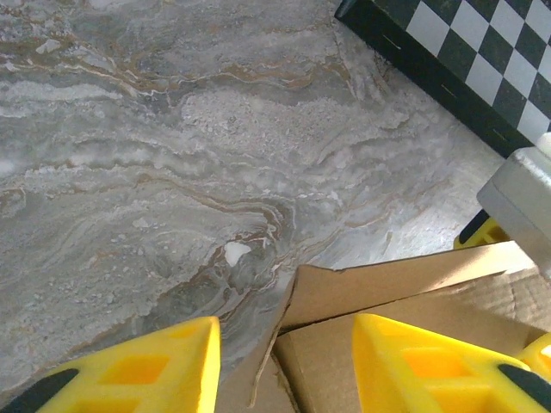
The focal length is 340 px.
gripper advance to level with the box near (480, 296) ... 0.065 m
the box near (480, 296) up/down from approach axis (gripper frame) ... 0.042 m down
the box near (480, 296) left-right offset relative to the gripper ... 0.099 m to the right
